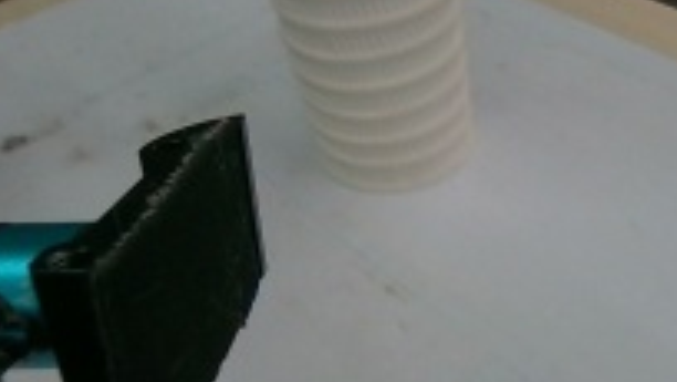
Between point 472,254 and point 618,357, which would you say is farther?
point 472,254

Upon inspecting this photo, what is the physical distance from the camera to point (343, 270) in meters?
0.310

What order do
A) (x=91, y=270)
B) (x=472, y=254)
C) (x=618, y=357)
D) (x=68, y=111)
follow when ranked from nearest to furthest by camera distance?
(x=91, y=270)
(x=618, y=357)
(x=472, y=254)
(x=68, y=111)

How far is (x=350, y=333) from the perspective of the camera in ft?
0.936

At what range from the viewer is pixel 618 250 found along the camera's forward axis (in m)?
0.285

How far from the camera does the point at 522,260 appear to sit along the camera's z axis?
0.961 ft

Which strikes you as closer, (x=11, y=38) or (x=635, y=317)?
(x=635, y=317)

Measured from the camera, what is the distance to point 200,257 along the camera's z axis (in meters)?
0.090

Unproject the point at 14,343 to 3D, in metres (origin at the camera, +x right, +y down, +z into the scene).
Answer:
(-0.032, 0.015, 0.080)

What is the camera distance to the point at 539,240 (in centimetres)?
29.8

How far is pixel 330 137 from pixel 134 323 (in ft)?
0.856

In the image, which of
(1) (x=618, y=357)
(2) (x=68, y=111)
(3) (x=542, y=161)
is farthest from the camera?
(2) (x=68, y=111)

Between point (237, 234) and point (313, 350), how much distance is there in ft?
0.617

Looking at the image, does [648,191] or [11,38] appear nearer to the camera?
[648,191]

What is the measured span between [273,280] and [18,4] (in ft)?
1.272

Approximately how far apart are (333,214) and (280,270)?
38 millimetres

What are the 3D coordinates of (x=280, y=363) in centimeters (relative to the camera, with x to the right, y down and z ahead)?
(-2.1, 6.5, 28.2)

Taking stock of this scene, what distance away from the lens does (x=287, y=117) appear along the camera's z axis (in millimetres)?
398

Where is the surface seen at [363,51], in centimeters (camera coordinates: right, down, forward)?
(1.1, -5.6, 29.1)

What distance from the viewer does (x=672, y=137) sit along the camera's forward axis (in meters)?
0.327

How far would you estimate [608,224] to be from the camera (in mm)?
297

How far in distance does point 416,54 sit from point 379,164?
56 mm
